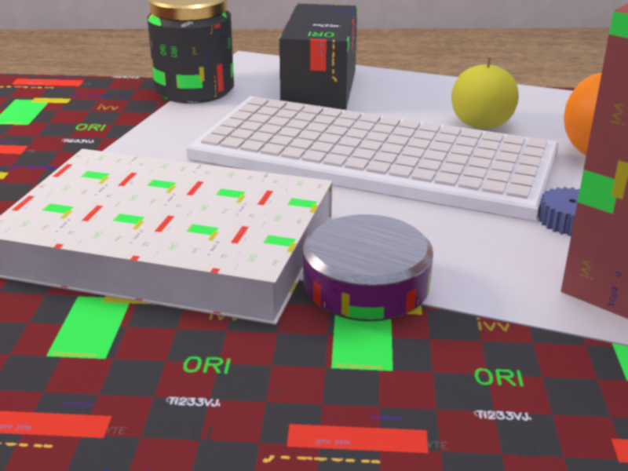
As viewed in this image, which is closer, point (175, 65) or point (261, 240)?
point (261, 240)

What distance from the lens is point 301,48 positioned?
0.795 metres

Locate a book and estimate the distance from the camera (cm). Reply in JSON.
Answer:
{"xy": [166, 233], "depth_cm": 55.8}

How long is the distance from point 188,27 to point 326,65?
0.138m

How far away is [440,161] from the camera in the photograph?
2.275 feet

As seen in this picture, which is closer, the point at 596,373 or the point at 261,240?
the point at 596,373

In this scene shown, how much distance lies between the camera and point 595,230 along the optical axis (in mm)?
520

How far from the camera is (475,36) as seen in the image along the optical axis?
3.130 metres

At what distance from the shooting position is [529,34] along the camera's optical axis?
3.157 metres

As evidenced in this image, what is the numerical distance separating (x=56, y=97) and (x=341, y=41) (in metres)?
0.305

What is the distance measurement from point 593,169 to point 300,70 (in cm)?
37.2

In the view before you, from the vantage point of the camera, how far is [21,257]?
55.7cm

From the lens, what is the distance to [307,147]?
0.714 meters

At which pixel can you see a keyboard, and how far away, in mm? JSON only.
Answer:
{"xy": [384, 155], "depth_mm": 699}

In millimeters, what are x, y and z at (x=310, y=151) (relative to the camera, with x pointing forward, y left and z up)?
(707, 3, 72)

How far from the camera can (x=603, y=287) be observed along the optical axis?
1.748 feet

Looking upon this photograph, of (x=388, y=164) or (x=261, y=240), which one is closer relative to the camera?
(x=261, y=240)

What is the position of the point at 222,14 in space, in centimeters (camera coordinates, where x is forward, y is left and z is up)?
(82.1, 9.0, 21.8)

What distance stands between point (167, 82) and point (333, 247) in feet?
1.218
